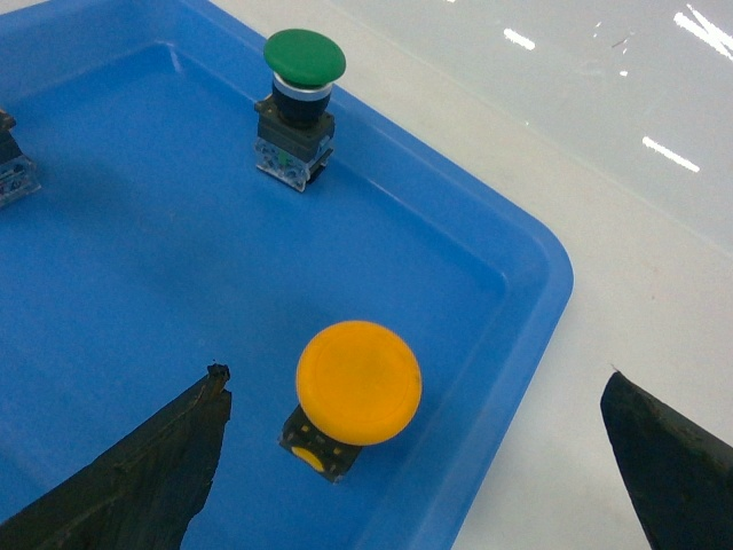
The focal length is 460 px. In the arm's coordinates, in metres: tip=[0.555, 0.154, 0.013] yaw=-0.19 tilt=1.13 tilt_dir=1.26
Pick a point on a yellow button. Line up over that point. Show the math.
Yellow button: at (356, 391)
Going straight down, the gripper lands at: (375, 433)
Offset right in the picture ≈ -0.006 m
Offset up in the picture ≈ 0.011 m
Picture right, in the arm's axes = (cos(yaw), sin(yaw)) = (cos(-0.19), sin(-0.19)) = (0.982, -0.189)
Picture up, in the arm's axes = (-sin(yaw), cos(yaw)) = (0.189, 0.982)
Move = offset right · picture right + offset up · picture up = -0.006 · (0.982, -0.189) + 0.011 · (0.189, 0.982) = (-0.004, 0.012) m
Goal = tip + move = (0.555, 0.154) + (-0.004, 0.012) = (0.551, 0.166) m
Length of the move = √((-0.004)² + 0.012²) = 0.013 m
Lined up before the move (within 0.02 m)? 0.013 < 0.02, so yes
